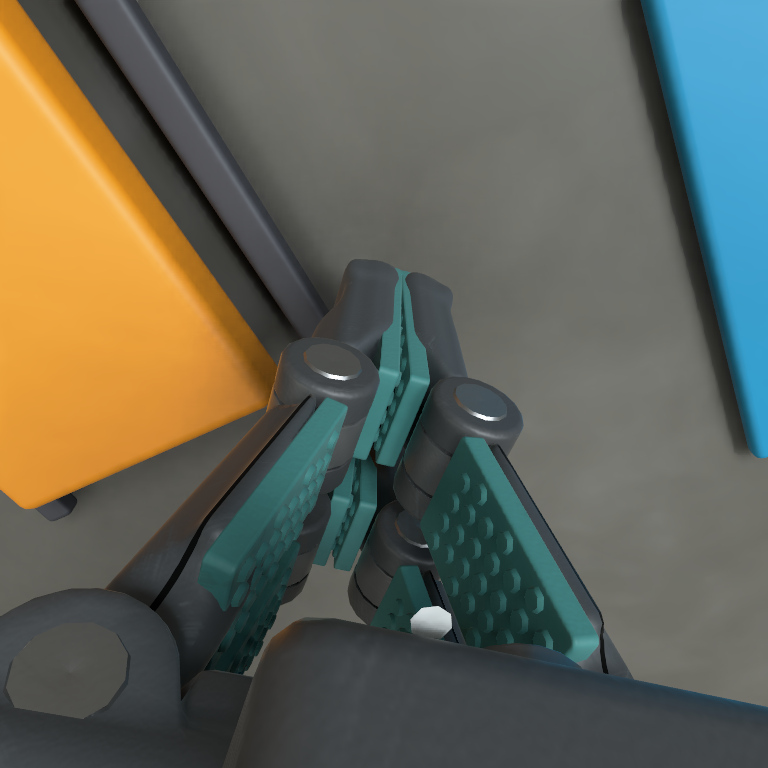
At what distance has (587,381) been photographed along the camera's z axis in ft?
0.611

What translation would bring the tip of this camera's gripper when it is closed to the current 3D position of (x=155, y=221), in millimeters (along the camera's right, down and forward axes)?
(-48, -39, 0)

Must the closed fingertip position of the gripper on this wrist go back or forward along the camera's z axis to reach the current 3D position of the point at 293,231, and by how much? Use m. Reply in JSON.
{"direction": "forward", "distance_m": 0.026}

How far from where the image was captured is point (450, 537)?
8.9 centimetres

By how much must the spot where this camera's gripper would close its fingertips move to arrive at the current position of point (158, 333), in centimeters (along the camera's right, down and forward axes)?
(-5.1, -1.4, 0.8)

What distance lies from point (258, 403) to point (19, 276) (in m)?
0.062

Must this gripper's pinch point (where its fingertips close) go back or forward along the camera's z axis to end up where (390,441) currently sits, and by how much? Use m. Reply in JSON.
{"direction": "back", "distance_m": 0.031}

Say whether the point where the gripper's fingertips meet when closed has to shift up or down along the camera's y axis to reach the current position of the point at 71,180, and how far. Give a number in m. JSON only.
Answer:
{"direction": "up", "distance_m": 0.045}

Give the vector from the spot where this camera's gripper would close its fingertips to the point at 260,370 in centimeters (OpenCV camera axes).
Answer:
(-2.8, -0.6, 1.9)

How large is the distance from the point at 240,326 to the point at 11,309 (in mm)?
53

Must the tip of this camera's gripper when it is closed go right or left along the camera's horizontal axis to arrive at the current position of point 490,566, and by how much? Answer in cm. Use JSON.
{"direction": "right", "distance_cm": 1.8}

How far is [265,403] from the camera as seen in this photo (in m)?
0.156

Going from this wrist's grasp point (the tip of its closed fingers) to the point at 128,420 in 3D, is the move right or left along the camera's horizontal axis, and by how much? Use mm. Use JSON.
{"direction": "left", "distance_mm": 64}

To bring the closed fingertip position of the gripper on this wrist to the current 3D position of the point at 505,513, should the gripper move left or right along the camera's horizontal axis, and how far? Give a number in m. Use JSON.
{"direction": "right", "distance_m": 0.019}

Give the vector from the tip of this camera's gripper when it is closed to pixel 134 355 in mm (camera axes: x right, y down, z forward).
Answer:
(-58, -9, 11)

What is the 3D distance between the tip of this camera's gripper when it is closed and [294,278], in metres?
0.041

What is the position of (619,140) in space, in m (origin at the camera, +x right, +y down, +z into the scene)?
(0.058, -0.060, 0.148)

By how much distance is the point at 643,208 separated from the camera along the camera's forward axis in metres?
0.157

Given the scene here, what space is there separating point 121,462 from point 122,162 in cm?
8.0

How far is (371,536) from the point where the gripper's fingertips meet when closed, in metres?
0.036
